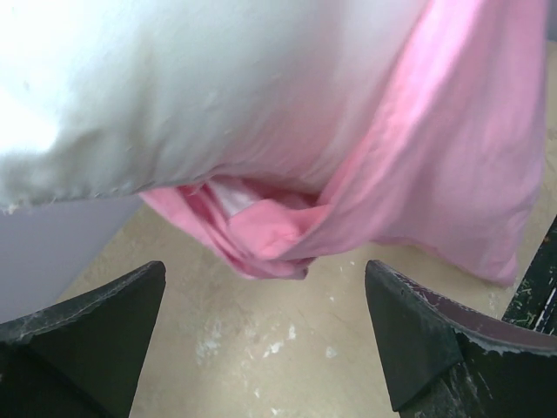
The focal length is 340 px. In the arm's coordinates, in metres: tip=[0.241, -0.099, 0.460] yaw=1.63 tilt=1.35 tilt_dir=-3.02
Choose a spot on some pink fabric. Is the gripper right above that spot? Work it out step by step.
Pink fabric: pixel (441, 178)
Where the gripper would land: (352, 364)
Offset right in the image ≈ 0.103 m
Offset up in the image ≈ 0.088 m
Image right, in the arm's axes = (cos(yaw), sin(yaw)) = (cos(1.63), sin(1.63)) = (-0.059, 0.998)
Image up, in the arm's axes = (-sin(yaw), cos(yaw)) = (-0.998, -0.059)
Move = offset right * image right + offset up * image up = 0.103 * (-0.059, 0.998) + 0.088 * (-0.998, -0.059) = (-0.094, 0.098) m
Target = tip + move = (0.241, -0.099) + (-0.094, 0.098) = (0.147, -0.001) m
Distance to move = sqrt((-0.094)^2 + 0.098^2) = 0.136 m
Lined up (within 0.02 m)? 0.136 >= 0.02, so no
